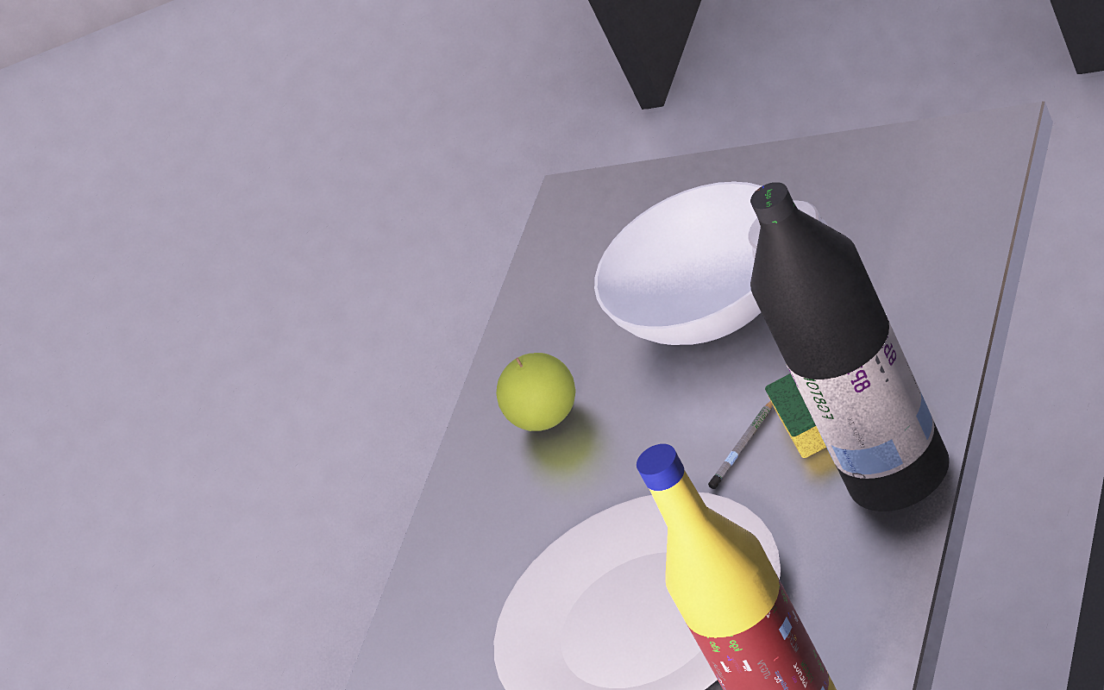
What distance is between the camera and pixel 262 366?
3902 millimetres

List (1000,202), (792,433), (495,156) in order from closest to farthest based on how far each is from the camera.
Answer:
1. (792,433)
2. (1000,202)
3. (495,156)

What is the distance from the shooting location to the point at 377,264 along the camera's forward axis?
397.1cm

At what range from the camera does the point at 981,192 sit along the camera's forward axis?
2575mm

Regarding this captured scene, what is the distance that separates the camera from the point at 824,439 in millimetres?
2305

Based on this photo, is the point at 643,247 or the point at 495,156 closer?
the point at 643,247

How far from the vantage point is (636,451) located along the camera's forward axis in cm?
250.7

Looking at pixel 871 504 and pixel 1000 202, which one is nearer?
pixel 871 504

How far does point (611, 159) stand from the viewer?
12.886 feet

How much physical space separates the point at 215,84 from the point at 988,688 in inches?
78.38

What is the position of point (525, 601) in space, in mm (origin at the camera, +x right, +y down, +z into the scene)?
(-22, 216, 2398)

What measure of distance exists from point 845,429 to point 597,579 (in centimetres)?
26.9

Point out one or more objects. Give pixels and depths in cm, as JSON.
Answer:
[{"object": "bottle", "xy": [843, 356], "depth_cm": 221.8}, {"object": "pencil", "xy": [740, 446], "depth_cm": 244.7}]

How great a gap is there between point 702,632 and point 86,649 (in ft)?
5.52

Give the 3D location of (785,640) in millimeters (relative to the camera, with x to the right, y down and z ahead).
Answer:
(172, 218, 2101)

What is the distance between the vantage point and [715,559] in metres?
2.05

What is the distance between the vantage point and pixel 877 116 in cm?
375.4

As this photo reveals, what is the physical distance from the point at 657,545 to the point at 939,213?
0.43m
